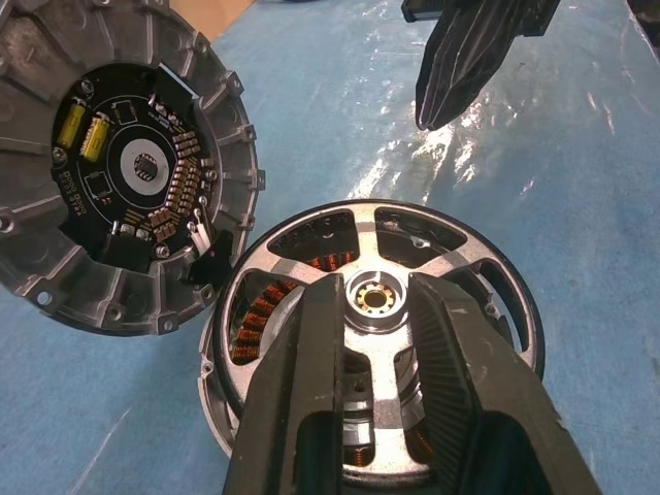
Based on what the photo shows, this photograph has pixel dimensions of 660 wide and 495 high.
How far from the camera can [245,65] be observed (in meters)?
0.325

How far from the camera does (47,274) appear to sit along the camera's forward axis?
0.089 metres

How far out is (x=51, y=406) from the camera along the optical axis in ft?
0.502

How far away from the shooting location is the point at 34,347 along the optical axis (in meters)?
0.171

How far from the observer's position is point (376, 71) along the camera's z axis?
302 mm

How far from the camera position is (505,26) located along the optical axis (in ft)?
0.543

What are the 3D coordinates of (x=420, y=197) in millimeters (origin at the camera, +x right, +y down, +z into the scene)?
(45, -28, 210)

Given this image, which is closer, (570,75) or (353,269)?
(353,269)

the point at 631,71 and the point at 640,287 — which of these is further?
the point at 631,71

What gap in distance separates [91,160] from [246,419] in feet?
0.260

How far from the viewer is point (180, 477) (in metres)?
0.133

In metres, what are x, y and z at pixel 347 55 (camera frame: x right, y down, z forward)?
(0.012, -0.158, 0.323)

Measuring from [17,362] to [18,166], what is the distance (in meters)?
0.124

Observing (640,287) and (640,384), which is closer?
(640,384)

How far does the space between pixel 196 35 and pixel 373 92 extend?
0.178 meters

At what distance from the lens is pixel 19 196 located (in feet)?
0.276

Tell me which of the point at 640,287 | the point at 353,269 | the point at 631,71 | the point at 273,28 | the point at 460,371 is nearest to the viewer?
the point at 460,371

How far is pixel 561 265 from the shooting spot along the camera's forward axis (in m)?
0.174

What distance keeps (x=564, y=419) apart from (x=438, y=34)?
15.9 cm

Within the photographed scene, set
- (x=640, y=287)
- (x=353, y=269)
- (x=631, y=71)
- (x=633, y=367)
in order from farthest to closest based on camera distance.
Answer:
(x=631, y=71) → (x=640, y=287) → (x=633, y=367) → (x=353, y=269)

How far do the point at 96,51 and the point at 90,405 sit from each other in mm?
125

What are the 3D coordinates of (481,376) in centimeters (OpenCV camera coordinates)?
(2.3, 2.0, 6.3)

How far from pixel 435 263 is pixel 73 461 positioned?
14.0 centimetres
